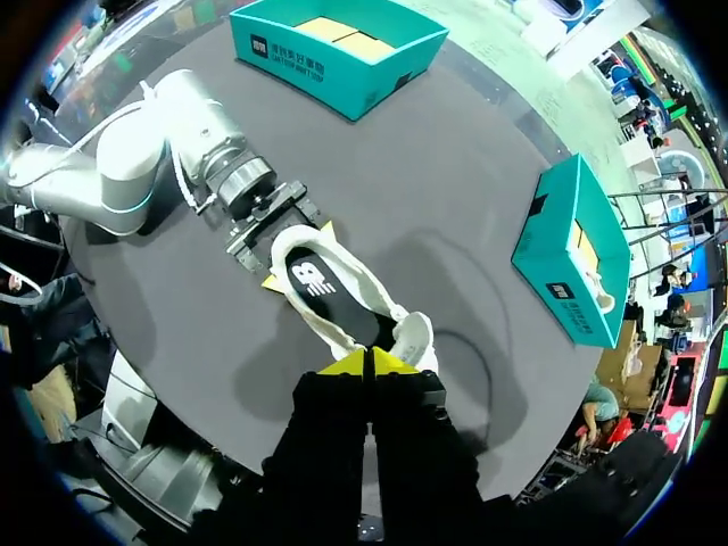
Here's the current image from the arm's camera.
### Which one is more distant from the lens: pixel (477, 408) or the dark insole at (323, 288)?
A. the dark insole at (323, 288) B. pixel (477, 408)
B

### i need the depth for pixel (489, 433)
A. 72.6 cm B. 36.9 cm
B

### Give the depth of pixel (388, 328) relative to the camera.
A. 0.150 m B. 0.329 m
B

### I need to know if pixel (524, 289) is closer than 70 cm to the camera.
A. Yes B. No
A

